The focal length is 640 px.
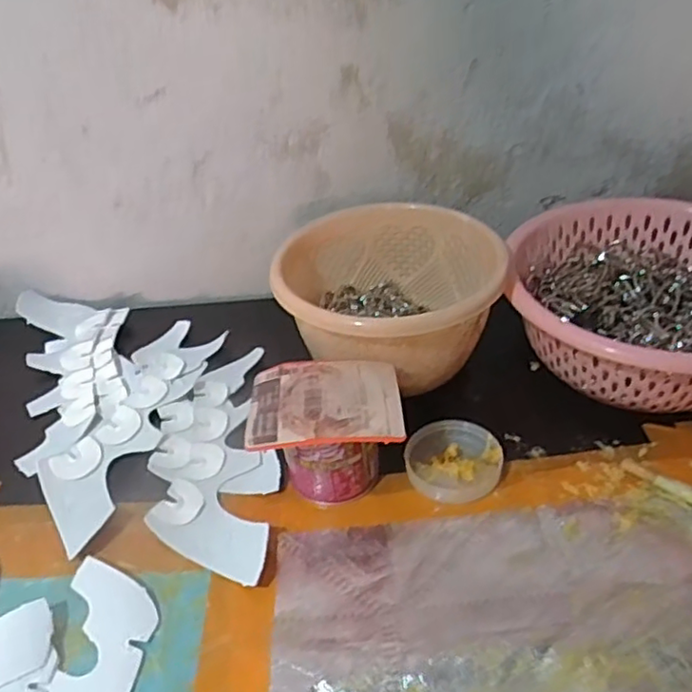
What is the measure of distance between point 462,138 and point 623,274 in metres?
0.17

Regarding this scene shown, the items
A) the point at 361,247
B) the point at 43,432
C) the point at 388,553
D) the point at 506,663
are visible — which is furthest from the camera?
the point at 361,247

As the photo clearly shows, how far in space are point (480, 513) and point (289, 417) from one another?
0.14 meters

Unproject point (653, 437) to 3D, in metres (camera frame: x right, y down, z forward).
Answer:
(0.216, 0.064, 0.449)

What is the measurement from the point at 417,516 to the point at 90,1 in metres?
0.44

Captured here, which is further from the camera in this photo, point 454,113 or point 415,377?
point 454,113

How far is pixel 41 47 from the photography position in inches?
19.44

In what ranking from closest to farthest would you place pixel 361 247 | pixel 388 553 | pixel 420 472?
pixel 388 553 → pixel 420 472 → pixel 361 247

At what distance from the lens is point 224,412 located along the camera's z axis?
500 millimetres

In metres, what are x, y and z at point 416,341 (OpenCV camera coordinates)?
(0.050, -0.003, 0.449)

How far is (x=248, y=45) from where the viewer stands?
496mm

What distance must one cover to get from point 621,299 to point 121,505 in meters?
0.42

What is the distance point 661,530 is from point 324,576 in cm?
20.8

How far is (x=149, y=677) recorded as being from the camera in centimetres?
34.8

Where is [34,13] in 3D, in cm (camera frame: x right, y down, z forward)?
(-23.3, -24.9, 48.0)

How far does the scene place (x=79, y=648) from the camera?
36.1 centimetres

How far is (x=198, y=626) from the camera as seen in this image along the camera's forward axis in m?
0.37

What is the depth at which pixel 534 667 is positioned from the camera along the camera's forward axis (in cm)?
33.7

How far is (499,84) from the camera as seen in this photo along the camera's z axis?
0.51 m

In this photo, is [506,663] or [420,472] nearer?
[506,663]

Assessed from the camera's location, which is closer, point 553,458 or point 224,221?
point 553,458

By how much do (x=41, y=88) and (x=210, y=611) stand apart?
1.381 ft

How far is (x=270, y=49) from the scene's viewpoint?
0.50 m
